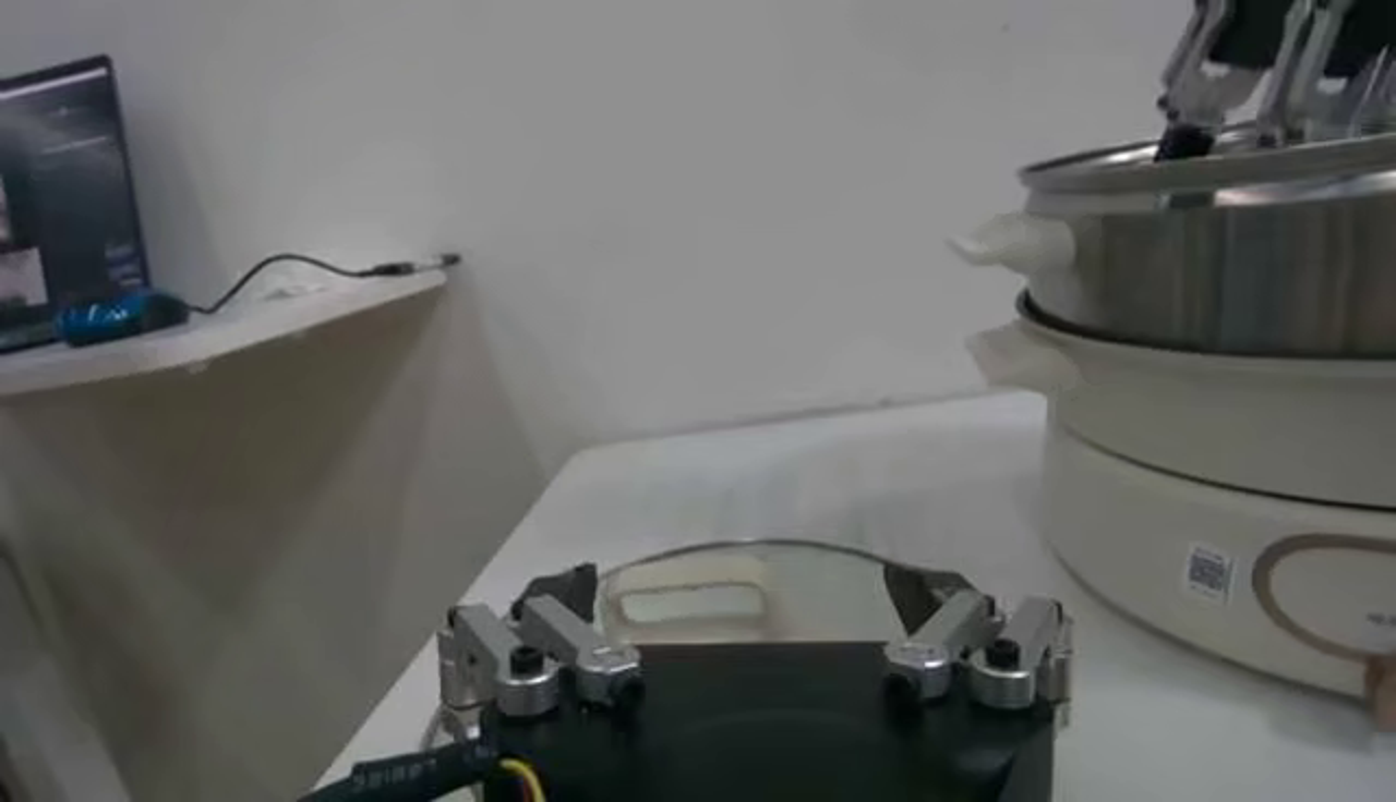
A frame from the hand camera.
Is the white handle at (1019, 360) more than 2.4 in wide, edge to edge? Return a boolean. false
